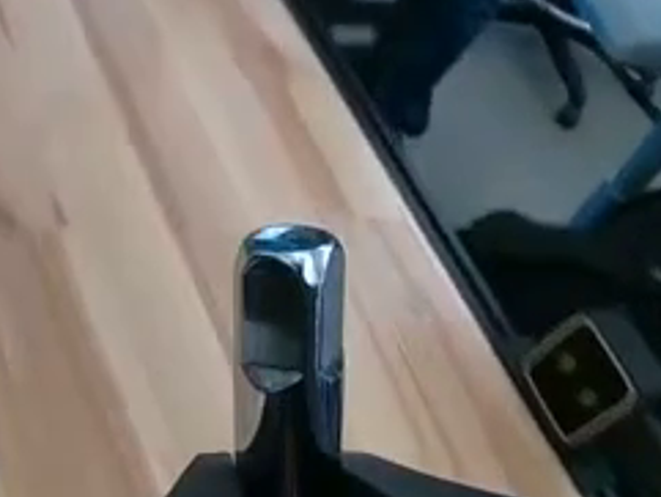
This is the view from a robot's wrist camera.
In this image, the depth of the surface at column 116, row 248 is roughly 37 cm.
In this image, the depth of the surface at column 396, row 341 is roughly 41 cm.
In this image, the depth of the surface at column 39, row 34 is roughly 45 cm.
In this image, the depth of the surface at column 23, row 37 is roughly 44 cm.
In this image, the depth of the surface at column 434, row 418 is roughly 39 cm.
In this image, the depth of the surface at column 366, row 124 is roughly 52 cm.
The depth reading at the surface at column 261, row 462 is 9 cm.
